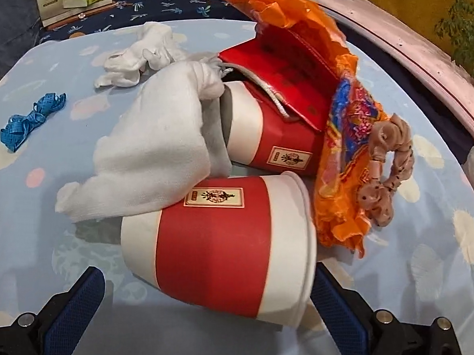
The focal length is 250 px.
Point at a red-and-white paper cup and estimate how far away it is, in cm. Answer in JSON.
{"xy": [219, 242], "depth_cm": 10.2}
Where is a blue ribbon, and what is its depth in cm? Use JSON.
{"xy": [31, 121], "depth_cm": 19.2}
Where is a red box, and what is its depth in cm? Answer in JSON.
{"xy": [283, 73], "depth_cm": 15.4}
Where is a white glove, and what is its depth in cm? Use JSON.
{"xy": [143, 52], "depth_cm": 19.8}
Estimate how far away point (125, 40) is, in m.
0.305
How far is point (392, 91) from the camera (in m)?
0.261
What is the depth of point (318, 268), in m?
0.099
